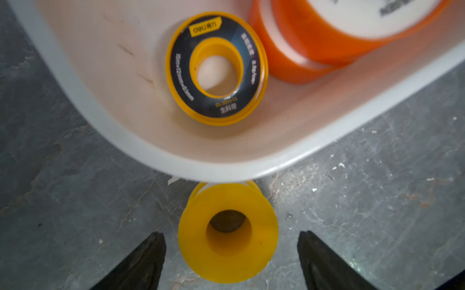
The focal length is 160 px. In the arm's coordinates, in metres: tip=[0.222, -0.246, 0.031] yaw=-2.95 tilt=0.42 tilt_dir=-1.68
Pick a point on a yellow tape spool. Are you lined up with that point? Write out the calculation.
Yellow tape spool: pixel (226, 257)
Spot straight below the gripper: (227, 218)
Gap right in the picture ≈ -0.003 m
Gap up in the picture ≈ -0.010 m
Picture right, in the arm's axes = (cos(yaw), sin(yaw)) = (cos(-2.95), sin(-2.95)) = (-0.982, -0.190)
Picture up, in the arm's axes = (-sin(yaw), cos(yaw)) = (0.190, -0.982)
Move = gap right * picture right + gap up * picture up = -0.003 * (-0.982, -0.190) + (-0.010) * (0.190, -0.982) = (0.001, 0.010) m
New position = tip + move = (0.222, -0.246) + (0.001, 0.010) = (0.223, -0.236) m
Length of the move = sqrt(0.001^2 + 0.010^2) = 0.010 m
Lined up (within 0.02 m)? 0.010 < 0.02, so yes
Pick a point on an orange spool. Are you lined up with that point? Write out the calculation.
Orange spool: pixel (296, 69)
Spot straight below the gripper: (227, 218)
Gap right in the picture ≈ 0.037 m
Gap up in the picture ≈ 0.091 m
Picture right, in the arm's axes = (cos(yaw), sin(yaw)) = (cos(-2.95), sin(-2.95)) = (-0.982, -0.190)
Picture up, in the arm's axes = (-sin(yaw), cos(yaw)) = (0.190, -0.982)
Move = gap right * picture right + gap up * picture up = 0.037 * (-0.982, -0.190) + 0.091 * (0.190, -0.982) = (-0.019, -0.096) m
New position = tip + move = (0.222, -0.246) + (-0.019, -0.096) = (0.203, -0.342) m
Length of the move = sqrt((-0.019)^2 + (-0.096)^2) = 0.098 m
Lined up (within 0.02 m)? 0.098 >= 0.02, so no
